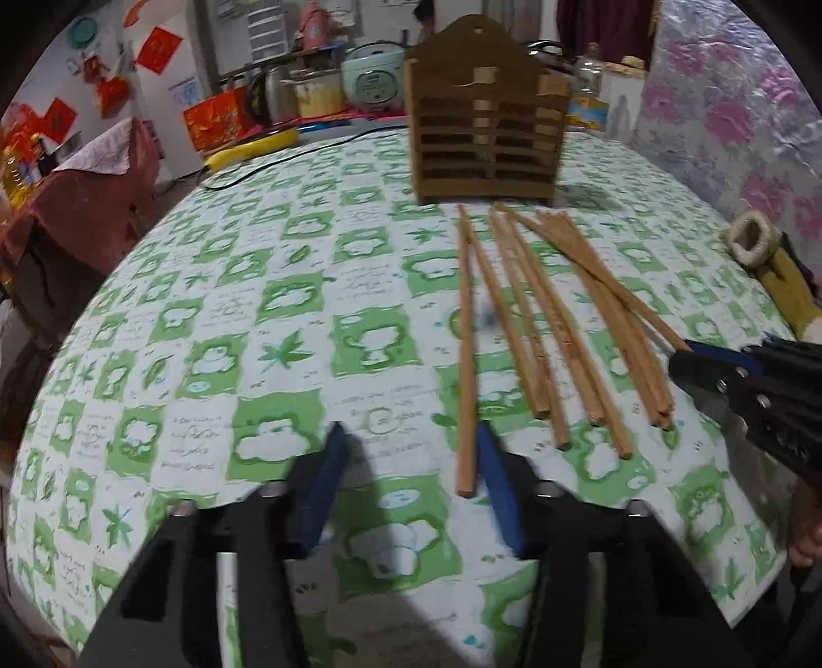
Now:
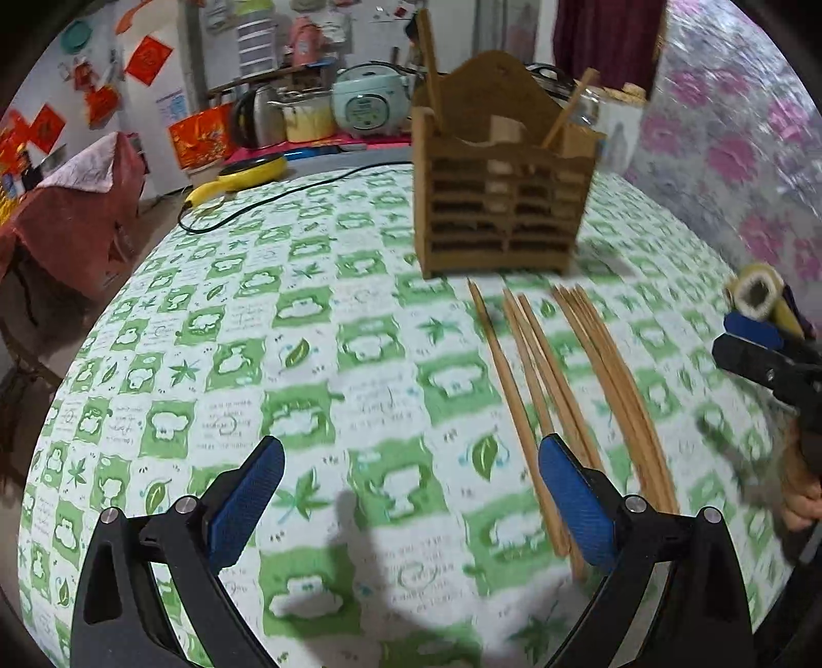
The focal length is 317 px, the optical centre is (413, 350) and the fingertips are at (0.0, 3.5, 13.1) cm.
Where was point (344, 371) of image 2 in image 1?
[339, 263]
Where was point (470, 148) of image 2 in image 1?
[452, 88]
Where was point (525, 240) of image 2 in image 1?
[509, 169]
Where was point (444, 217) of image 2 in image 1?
[432, 147]
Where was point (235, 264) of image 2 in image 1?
[250, 205]
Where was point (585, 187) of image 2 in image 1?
[562, 124]
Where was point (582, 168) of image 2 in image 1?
[556, 105]
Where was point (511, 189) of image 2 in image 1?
[492, 123]
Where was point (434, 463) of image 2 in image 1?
[411, 324]
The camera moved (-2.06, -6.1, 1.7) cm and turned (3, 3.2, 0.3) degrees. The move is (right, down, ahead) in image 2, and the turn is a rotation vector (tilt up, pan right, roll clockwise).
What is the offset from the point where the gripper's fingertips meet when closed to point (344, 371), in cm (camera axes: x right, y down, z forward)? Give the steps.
Same point in image 1: (339, 263)
Lens distortion: small
Corrected for the turn = (339, 263) rotated by (-3, -3.2, -0.3) degrees = (321, 280)
Parallax in y = 280 - 371 = -91 px
Pixels from centre = 280 - 350 = -70 px
Depth = (focal length · move down - pixels from centre · move ahead) / parallax = (317 · (-6.1) - (-70) · 1.7) / (-91) = (-1933.7 - (-119)) / (-91) = -1814.7 / (-91) = 19.9 cm
Right of the camera = (x - centre x) · depth / focal length = (344 - 413) · 19.9 / 317 = -4.3 cm
Down from the camera = (y - centre y) · depth / focal length = (371 - 350) · 19.9 / 317 = 1.3 cm
From the fingertips = (right, down, depth) - fingertips = (-4.3, 1.3, 19.9) - (0.0, 3.5, 13.1) = (-4.3, -2.2, 6.8) cm
Between the fingers? no
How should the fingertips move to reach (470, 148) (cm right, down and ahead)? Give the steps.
Same point in image 1: (452, 88)
Lens distortion: significant, but it mostly cancels in the depth
Corrected for the turn = (452, 88) rotated by (-3, -3.2, -0.3) degrees = (432, 116)
Parallax in x = 432 - 470 = -38 px
Pixels from centre = 432 - 413 = 19 px
Depth = (focal length · move right - pixels from centre · move ahead) / parallax = (317 · (-2.06) - 19 · 1.7) / (-38) = (-653.02 - 32.3) / (-38) = -685.32 / (-38) = 18.0 cm
Right of the camera ≈ 3.9 cm
Down from the camera ≈ -13.6 cm
From the fingertips = (right, down, depth) - fingertips = (3.9, -13.6, 18.0) - (0.0, 3.5, 13.1) = (3.9, -17.1, 4.9) cm
Between the fingers? no
